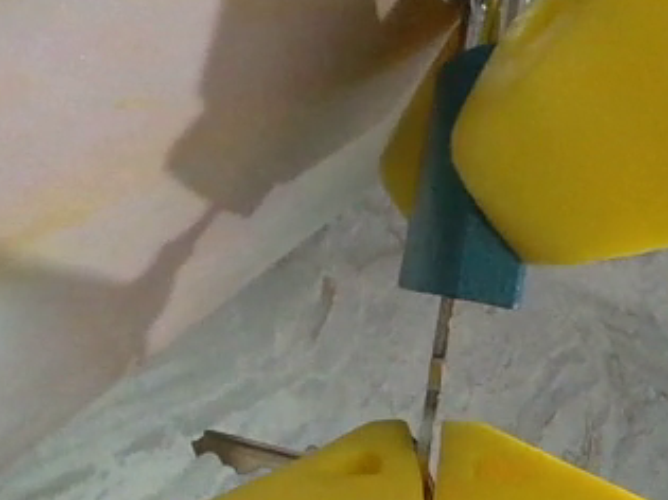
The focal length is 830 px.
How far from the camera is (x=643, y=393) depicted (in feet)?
1.297

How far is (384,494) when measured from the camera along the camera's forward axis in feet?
0.252

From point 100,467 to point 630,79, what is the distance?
0.160 metres

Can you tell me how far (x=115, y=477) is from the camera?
0.622 feet

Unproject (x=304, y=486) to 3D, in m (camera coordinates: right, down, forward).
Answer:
(-0.003, 0.021, 0.079)

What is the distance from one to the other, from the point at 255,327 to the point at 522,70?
181 mm

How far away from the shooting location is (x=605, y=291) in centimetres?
41.3

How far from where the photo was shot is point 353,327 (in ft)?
0.870

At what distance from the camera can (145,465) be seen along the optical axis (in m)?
0.196

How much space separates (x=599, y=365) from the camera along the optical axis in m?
0.375

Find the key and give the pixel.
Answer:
(437, 365)

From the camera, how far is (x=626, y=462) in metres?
0.357

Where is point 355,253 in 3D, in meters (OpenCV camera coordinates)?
(0.007, 0.001, 0.280)

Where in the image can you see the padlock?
[461, 238]
